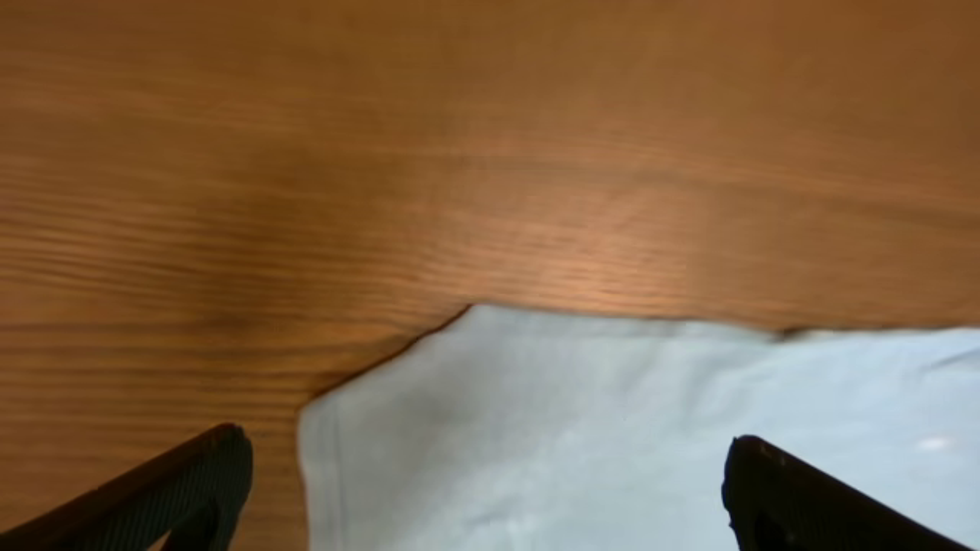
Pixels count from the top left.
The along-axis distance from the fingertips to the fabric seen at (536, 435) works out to four inches.
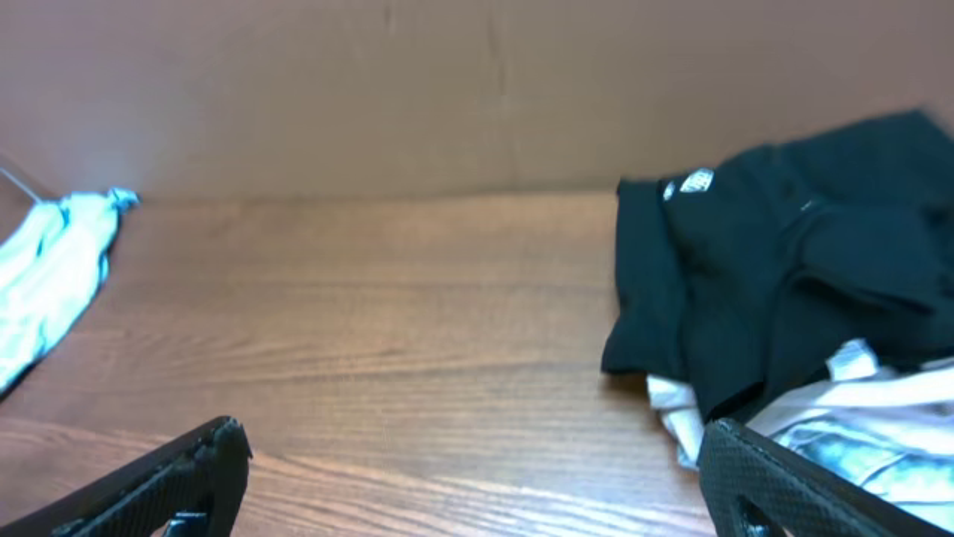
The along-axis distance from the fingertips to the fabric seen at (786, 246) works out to nine inches.
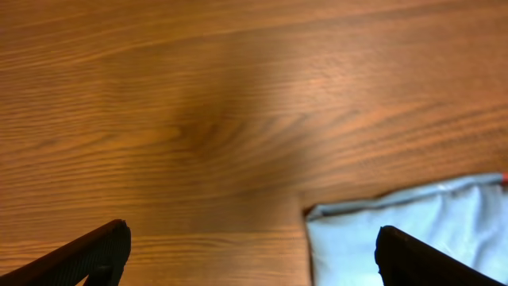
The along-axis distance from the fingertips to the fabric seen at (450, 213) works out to five inches.
